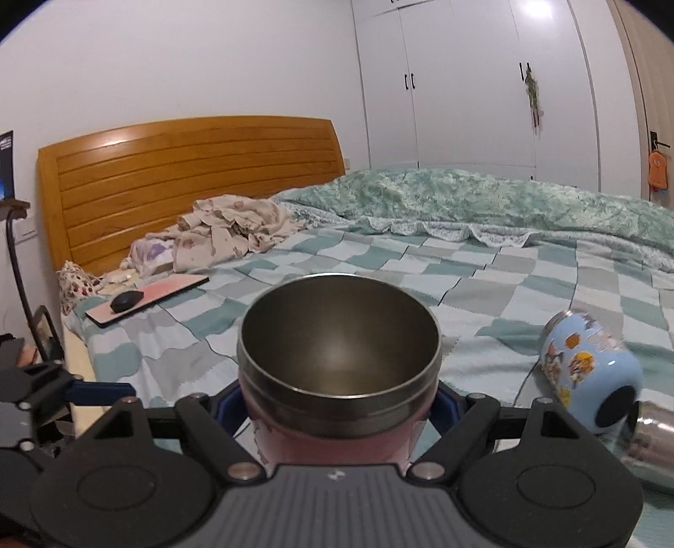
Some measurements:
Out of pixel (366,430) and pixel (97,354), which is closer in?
Pixel (366,430) is the nearer one.
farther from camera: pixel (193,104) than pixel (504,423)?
Yes
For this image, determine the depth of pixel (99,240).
98.7 centimeters, roughly.
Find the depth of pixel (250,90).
Looks like 144.7 centimeters.
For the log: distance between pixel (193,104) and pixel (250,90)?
37.9 centimeters or so.
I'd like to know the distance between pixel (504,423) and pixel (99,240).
It comes to 140.4 centimeters.
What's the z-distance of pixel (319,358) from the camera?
Estimated at 15.3 centimeters.
